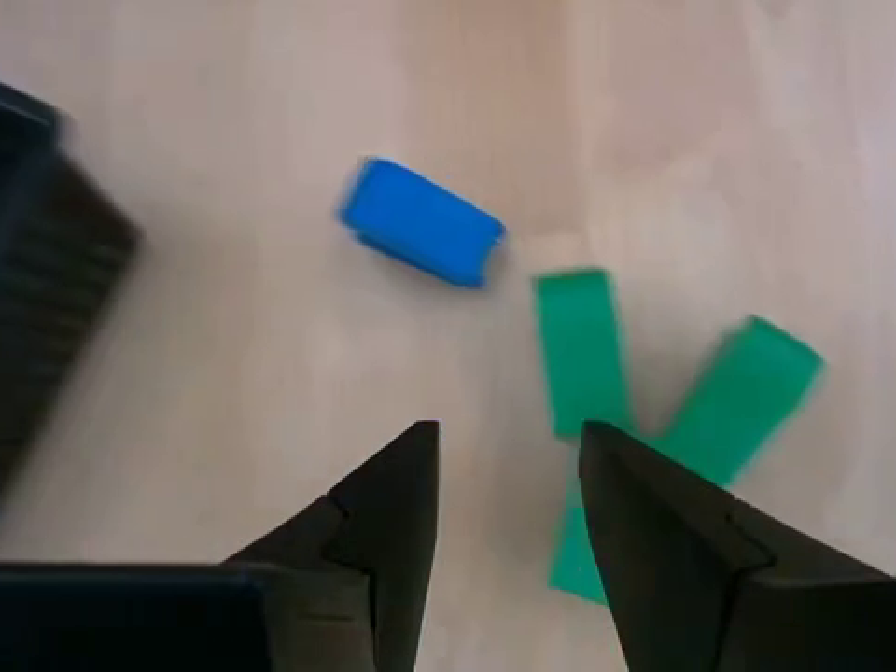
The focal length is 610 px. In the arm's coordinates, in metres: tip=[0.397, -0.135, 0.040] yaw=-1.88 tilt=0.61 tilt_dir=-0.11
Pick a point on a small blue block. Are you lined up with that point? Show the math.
Small blue block: at (406, 215)
Going straight down, the gripper lands at: (516, 461)
Gap right in the picture ≈ -0.025 m
Gap up in the picture ≈ 0.058 m
Picture right, in the arm's axes = (cos(yaw), sin(yaw)) = (cos(-1.88), sin(-1.88)) = (-0.304, -0.953)
Picture up, in the arm's axes = (-sin(yaw), cos(yaw)) = (0.953, -0.304)
Move = gap right · picture right + gap up · picture up = -0.025 · (-0.304, -0.953) + 0.058 · (0.953, -0.304) = (0.063, 0.006) m
Goal = tip + move = (0.397, -0.135) + (0.063, 0.006) = (0.460, -0.129) m
Length of the move = √(0.063² + 0.006²) = 0.063 m
Lined up (within 0.02 m)? 0.063 ≥ 0.02, so no
